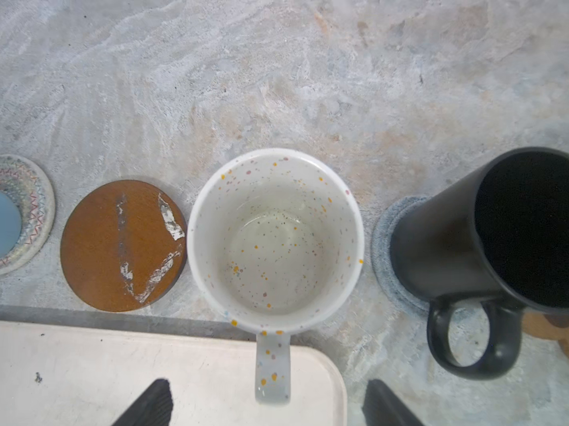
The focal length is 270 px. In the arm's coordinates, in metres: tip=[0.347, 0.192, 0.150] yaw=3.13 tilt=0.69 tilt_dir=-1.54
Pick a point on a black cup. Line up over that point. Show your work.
Black cup: pixel (519, 239)
Going straight down, the gripper lands at: (266, 369)
Offset right in the picture ≈ 0.179 m
Offset up in the picture ≈ 0.071 m
Picture right, in the arm's axes = (cos(yaw), sin(yaw)) = (cos(3.13), sin(3.13)) = (-1.000, 0.012)
Picture up, in the arm's axes = (-sin(yaw), cos(yaw)) = (-0.012, -1.000)
Move = offset right × picture right + offset up × picture up = 0.179 × (-1.000, 0.012) + 0.071 × (-0.012, -1.000) = (-0.180, -0.069) m
New position = tip + move = (0.347, 0.192) + (-0.180, -0.069) = (0.167, 0.123) m
Length of the move = √((-0.180)² + (-0.069)²) = 0.193 m
Lined up to begin with (within 0.02 m)? 0.193 ≥ 0.02, so no
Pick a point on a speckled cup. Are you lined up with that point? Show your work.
Speckled cup: pixel (276, 243)
Going straight down, the gripper lands at: (266, 369)
Offset right in the picture ≈ 0.006 m
Offset up in the picture ≈ 0.076 m
Picture right, in the arm's axes = (cos(yaw), sin(yaw)) = (cos(3.13), sin(3.13)) = (-1.000, 0.012)
Picture up, in the arm's axes = (-sin(yaw), cos(yaw)) = (-0.012, -1.000)
Move = offset right × picture right + offset up × picture up = 0.006 × (-1.000, 0.012) + 0.076 × (-0.012, -1.000) = (-0.007, -0.076) m
New position = tip + move = (0.347, 0.192) + (-0.007, -0.076) = (0.340, 0.116) m
Length of the move = √((-0.007)² + (-0.076)²) = 0.076 m
Lined up (within 0.02 m)? 0.076 ≥ 0.02, so no
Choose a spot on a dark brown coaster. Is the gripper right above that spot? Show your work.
Dark brown coaster: pixel (123, 241)
Going straight down, the gripper lands at: (266, 369)
Offset right in the picture ≈ -0.125 m
Offset up in the picture ≈ 0.081 m
Picture right, in the arm's axes = (cos(yaw), sin(yaw)) = (cos(3.13), sin(3.13)) = (-1.000, 0.012)
Picture up, in the arm's axes = (-sin(yaw), cos(yaw)) = (-0.012, -1.000)
Move = offset right × picture right + offset up × picture up = -0.125 × (-1.000, 0.012) + 0.081 × (-0.012, -1.000) = (0.124, -0.083) m
New position = tip + move = (0.347, 0.192) + (0.124, -0.083) = (0.471, 0.109) m
Length of the move = √(0.124² + (-0.083)²) = 0.149 m
Lined up (within 0.02 m)? 0.149 ≥ 0.02, so no
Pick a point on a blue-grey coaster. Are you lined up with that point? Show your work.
Blue-grey coaster: pixel (401, 297)
Going straight down, the gripper lands at: (266, 369)
Offset right in the picture ≈ 0.112 m
Offset up in the picture ≈ 0.034 m
Picture right, in the arm's axes = (cos(yaw), sin(yaw)) = (cos(3.13), sin(3.13)) = (-1.000, 0.012)
Picture up, in the arm's axes = (-sin(yaw), cos(yaw)) = (-0.012, -1.000)
Move = offset right × picture right + offset up × picture up = 0.112 × (-1.000, 0.012) + 0.034 × (-0.012, -1.000) = (-0.112, -0.033) m
New position = tip + move = (0.347, 0.192) + (-0.112, -0.033) = (0.235, 0.159) m
Length of the move = √((-0.112)² + (-0.033)²) = 0.117 m
Lined up (within 0.02 m)? 0.117 ≥ 0.02, so no
